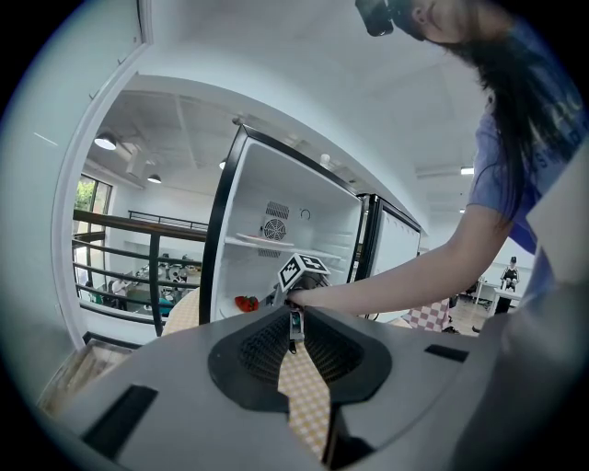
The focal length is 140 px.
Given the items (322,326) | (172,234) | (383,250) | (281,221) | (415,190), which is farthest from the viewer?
(415,190)

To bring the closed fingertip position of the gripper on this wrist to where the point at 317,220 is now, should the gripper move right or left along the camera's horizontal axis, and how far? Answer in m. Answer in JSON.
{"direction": "right", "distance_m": 0.080}

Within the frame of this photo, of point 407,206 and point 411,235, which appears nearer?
point 411,235

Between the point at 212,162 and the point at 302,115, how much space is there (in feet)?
12.245

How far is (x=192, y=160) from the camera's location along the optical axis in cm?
342.6

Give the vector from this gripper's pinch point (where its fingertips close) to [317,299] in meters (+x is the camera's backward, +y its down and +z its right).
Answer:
(-0.121, 0.055, 0.031)

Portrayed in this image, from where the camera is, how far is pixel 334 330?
0.234 feet

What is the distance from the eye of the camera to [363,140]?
65.10 inches

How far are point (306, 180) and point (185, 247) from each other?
4.802 meters

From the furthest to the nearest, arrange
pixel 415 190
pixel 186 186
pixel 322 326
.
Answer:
pixel 186 186
pixel 415 190
pixel 322 326

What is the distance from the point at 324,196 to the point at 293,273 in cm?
28.6

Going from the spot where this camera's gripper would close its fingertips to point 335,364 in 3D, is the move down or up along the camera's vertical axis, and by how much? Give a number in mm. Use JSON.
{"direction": "down", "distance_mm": 24}

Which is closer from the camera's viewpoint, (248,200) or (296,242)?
(248,200)

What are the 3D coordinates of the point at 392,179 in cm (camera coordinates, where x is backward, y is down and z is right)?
(-219.2, -108.5, 180.5)

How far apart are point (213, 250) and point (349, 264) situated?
385 millimetres

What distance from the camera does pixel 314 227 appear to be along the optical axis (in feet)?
1.902

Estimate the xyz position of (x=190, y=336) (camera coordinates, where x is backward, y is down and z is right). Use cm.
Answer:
(-5.5, 5.3, -5.7)

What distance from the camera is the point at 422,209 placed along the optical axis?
3.495 m

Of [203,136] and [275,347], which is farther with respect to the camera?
[203,136]

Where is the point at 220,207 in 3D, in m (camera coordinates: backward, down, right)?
(-0.213, -0.051, -0.126)

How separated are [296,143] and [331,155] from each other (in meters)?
1.776

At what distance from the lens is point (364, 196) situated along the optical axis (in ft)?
1.377

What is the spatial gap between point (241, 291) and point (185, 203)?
512.0 cm

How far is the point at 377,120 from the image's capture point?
1794 millimetres

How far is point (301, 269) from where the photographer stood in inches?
9.99

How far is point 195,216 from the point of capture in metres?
4.143

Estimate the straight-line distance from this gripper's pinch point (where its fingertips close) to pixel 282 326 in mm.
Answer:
27
